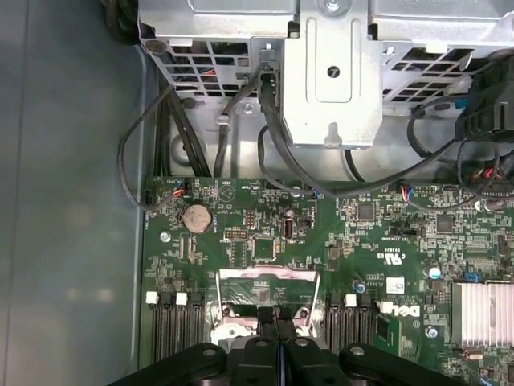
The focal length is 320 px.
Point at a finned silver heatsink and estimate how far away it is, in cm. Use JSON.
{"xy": [483, 307], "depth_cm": 21.9}
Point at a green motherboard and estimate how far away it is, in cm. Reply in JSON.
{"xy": [400, 268], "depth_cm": 23.0}
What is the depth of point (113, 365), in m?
0.194
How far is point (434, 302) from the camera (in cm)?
22.8
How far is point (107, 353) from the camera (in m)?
0.186
